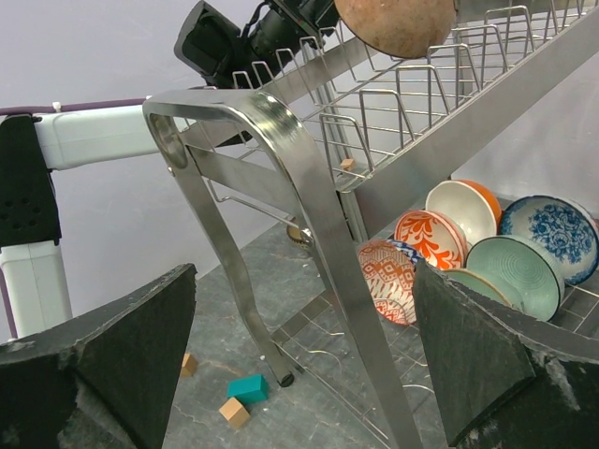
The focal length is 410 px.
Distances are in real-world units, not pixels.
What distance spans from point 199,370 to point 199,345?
2.21 inches

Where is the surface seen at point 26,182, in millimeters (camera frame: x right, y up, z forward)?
(-268, 41, 400)

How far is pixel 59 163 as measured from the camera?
416 millimetres

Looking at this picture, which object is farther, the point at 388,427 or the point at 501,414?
the point at 388,427

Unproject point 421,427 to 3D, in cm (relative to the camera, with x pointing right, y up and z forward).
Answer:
(13.7, -22.7, 44.8)

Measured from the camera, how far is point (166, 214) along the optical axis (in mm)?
853

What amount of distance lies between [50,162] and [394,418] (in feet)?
1.302

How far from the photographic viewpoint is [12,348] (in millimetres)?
75

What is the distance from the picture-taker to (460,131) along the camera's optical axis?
0.210 m

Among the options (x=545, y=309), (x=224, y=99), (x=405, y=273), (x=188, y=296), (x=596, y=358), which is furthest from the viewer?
(x=405, y=273)

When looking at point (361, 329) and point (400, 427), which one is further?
point (400, 427)

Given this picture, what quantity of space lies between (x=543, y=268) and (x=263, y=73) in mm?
387

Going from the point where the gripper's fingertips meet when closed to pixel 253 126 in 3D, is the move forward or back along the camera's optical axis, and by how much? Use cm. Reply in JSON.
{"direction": "forward", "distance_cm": 2.1}

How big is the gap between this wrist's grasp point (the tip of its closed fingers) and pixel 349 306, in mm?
66

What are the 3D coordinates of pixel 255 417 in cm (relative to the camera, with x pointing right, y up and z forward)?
(-5.8, -25.5, 53.3)

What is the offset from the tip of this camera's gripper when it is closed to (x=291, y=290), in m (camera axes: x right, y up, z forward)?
(-0.015, -0.100, 0.572)

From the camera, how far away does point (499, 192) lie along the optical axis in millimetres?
759

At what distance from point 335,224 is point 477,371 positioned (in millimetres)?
104

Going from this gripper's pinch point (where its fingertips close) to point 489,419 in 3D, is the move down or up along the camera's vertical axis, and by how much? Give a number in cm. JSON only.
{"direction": "down", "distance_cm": 2.5}

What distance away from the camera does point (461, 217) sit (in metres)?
0.554

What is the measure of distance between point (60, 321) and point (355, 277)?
405 millimetres

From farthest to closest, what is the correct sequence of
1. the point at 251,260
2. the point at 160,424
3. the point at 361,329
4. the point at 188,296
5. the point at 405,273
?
the point at 251,260 > the point at 405,273 > the point at 361,329 > the point at 188,296 > the point at 160,424

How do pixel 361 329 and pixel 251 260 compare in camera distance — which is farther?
pixel 251 260

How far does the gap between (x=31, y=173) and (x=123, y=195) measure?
40.1 centimetres

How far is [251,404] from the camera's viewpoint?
55.1cm

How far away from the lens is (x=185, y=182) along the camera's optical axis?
346 millimetres

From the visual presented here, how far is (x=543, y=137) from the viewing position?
63.9cm
